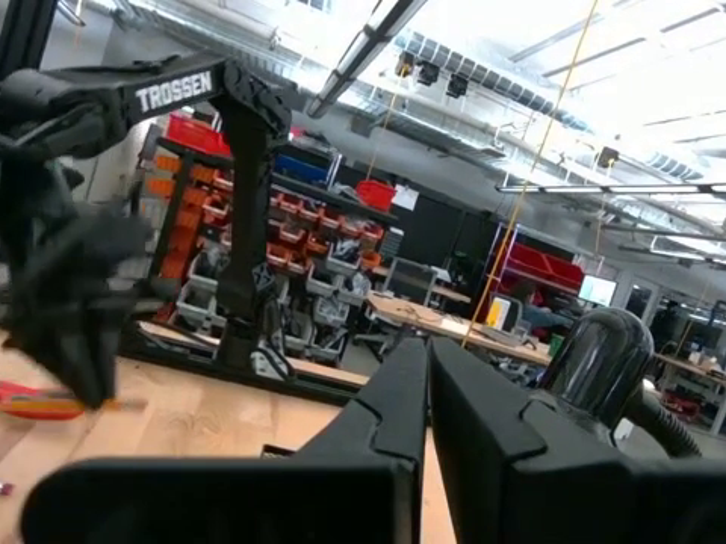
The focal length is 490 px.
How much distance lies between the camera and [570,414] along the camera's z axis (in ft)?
1.025

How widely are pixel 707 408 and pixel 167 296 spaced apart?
5752mm

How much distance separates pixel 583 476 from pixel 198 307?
227.3 cm

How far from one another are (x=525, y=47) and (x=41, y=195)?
4.426 meters

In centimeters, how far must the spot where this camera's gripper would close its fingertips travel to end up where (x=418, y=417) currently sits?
4.1

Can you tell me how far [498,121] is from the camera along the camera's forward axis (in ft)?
15.696

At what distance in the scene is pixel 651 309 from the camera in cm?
490.2

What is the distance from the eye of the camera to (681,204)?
4.867m

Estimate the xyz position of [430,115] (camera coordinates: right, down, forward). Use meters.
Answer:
(0.668, -1.550, 4.833)

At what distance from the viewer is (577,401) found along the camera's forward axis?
320mm

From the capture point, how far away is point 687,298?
16.200ft

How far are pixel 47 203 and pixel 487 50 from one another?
14.350 feet

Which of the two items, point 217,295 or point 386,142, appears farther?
point 386,142

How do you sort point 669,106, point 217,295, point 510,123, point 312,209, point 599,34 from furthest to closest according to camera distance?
point 510,123, point 669,106, point 599,34, point 312,209, point 217,295

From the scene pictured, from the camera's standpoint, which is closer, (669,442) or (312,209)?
(669,442)

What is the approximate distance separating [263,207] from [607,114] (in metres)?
4.807

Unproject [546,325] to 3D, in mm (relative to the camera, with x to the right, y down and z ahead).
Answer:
(1371, 400, 3608)

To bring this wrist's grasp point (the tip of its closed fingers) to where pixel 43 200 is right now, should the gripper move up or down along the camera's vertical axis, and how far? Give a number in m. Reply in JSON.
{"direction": "up", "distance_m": 0.071}

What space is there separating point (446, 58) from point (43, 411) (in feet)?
14.599

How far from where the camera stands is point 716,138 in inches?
168.70

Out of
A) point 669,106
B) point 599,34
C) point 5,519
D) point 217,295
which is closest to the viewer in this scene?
point 5,519

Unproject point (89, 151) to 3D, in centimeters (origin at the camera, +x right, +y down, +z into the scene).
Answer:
(-21.5, -9.5, 39.0)

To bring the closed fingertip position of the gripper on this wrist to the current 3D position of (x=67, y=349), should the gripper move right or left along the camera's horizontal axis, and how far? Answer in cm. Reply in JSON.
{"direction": "left", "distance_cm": 22.0}

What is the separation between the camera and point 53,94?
362 mm

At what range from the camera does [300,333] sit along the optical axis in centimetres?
229.9

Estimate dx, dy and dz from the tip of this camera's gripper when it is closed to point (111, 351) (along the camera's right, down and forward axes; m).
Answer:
(-0.200, 0.040, 0.257)
